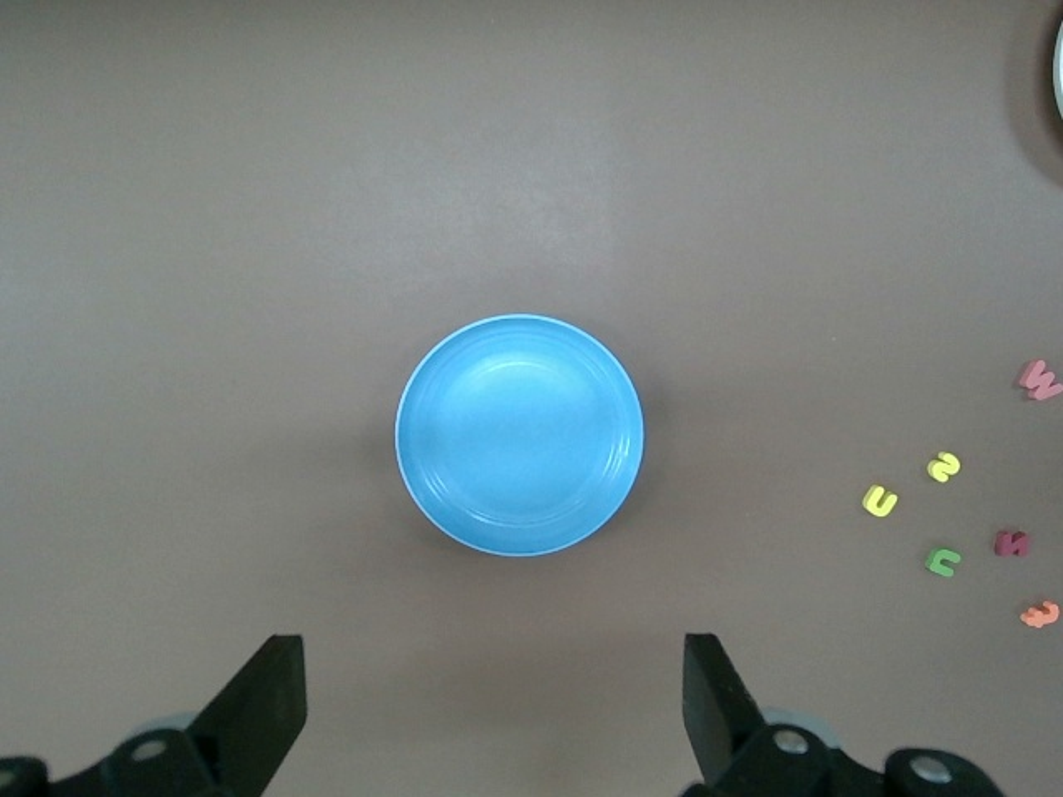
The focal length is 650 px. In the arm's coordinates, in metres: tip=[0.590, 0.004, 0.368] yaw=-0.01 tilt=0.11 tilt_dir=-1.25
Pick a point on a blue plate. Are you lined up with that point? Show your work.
Blue plate: pixel (519, 424)
Where the gripper would land: (508, 398)
Error right in the image ~ 0.008 m
Error up in the image ~ -0.022 m
Image right, in the arm's axes = (cos(yaw), sin(yaw)) = (cos(-0.01), sin(-0.01)) = (1.000, -0.010)
Image up, in the arm's axes = (-sin(yaw), cos(yaw)) = (0.010, 1.000)
Move = error right * image right + error up * image up = 0.008 * (1.000, -0.010) + (-0.022) * (0.010, 1.000) = (0.008, -0.022) m
Target = tip + move = (0.590, 0.004) + (0.008, -0.022) = (0.598, -0.018) m
Distance to move = sqrt(0.008**2 + (-0.022)**2) = 0.023 m
Lined up (within 0.02 m)? 0.023 >= 0.02, so no
